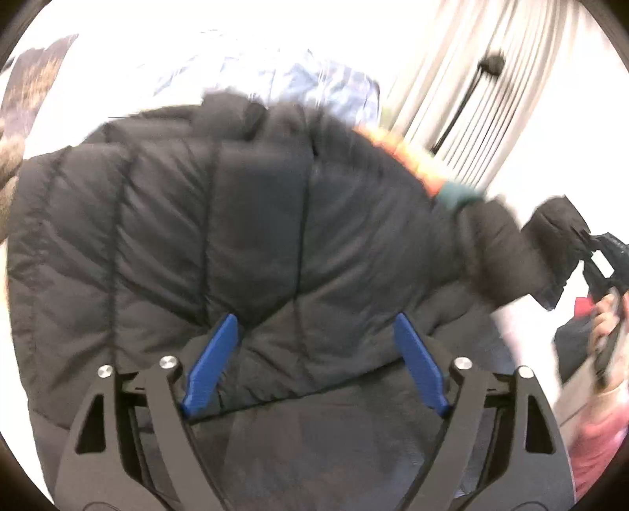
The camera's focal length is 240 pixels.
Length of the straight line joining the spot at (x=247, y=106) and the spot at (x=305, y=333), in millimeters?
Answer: about 177 millimeters
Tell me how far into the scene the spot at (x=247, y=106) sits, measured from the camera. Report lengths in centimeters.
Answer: about 15 centimeters
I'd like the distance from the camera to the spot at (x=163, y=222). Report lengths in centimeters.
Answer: about 14 centimeters
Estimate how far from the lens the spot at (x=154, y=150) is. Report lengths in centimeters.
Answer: about 14 centimeters
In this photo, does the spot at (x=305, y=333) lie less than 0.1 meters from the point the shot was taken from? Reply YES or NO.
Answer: NO
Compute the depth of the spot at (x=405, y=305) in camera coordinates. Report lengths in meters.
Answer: about 0.25 meters
